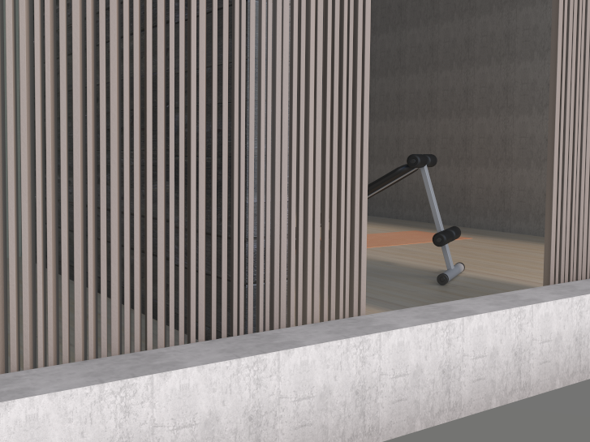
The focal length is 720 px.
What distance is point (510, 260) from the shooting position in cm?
508

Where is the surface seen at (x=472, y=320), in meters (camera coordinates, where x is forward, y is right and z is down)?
(2.20, 0.54, 0.30)

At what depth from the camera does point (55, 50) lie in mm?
1667

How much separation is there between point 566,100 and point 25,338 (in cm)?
210

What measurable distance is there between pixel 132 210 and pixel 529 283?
2317 millimetres

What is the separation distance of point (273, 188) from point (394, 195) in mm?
6271

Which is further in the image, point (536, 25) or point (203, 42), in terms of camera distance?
point (536, 25)

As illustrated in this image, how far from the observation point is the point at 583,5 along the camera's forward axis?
274 centimetres

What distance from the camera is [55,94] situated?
1.67 metres

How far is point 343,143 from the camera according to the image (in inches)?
83.4

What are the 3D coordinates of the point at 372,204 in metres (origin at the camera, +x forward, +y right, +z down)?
(8.49, 0.92, -0.19)

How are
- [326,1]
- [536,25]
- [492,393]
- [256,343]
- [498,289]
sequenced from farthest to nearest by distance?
1. [536,25]
2. [498,289]
3. [492,393]
4. [326,1]
5. [256,343]

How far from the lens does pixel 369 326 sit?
205 cm

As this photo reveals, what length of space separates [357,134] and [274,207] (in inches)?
14.1

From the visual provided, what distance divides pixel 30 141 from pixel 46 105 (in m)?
0.09

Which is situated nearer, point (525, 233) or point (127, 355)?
point (127, 355)

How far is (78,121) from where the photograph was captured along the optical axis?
1.67 meters

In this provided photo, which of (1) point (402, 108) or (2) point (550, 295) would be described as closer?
(2) point (550, 295)

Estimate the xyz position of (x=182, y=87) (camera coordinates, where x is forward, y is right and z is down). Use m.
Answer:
(1.81, -0.28, -0.34)

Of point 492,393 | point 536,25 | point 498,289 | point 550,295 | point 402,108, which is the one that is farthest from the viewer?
point 402,108

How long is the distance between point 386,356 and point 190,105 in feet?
2.84

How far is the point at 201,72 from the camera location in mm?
1837

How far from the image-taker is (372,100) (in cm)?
841
